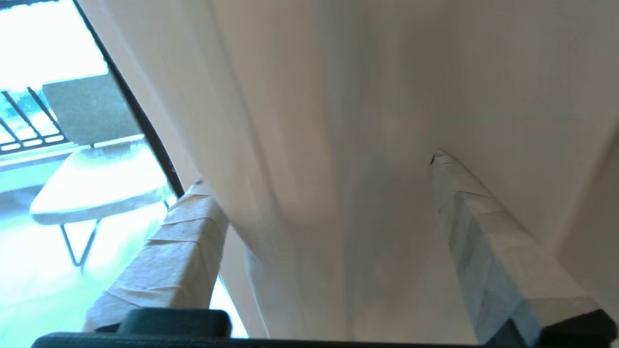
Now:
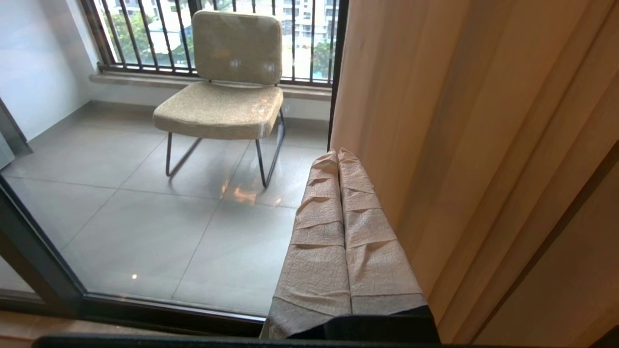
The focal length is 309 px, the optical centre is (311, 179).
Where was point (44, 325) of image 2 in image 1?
out of view
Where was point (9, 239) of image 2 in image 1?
out of view
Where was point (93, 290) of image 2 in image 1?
out of view
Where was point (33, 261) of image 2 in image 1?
out of view
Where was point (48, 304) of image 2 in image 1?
out of view
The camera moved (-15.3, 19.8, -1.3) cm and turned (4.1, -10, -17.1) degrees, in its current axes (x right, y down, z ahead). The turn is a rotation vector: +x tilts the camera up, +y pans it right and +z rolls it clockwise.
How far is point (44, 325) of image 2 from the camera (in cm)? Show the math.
In image 1: out of view, so can't triangulate
Depth ≈ 114.1 cm
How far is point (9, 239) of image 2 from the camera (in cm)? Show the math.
In image 1: out of view, so can't triangulate
Depth ≈ 87.1 cm
